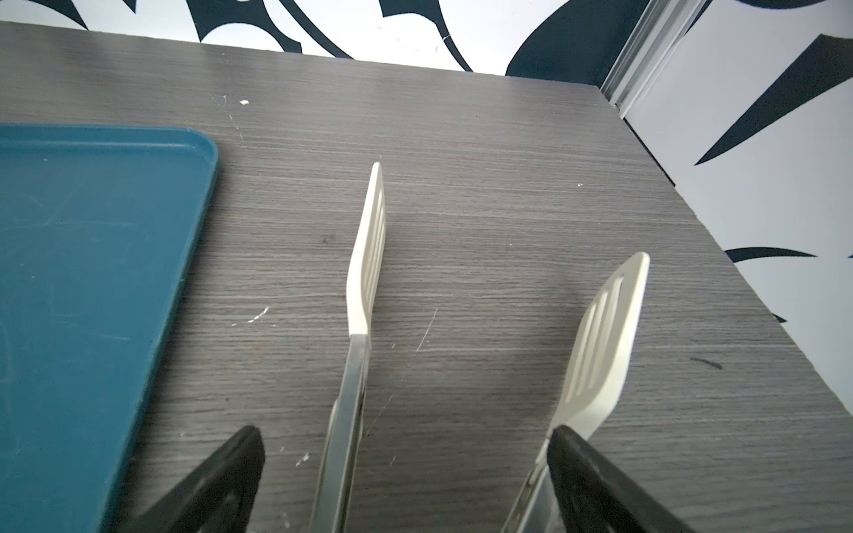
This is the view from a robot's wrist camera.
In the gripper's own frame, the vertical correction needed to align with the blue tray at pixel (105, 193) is 1.7 inches up.
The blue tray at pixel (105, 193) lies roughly 9.2 inches from the fingertips.
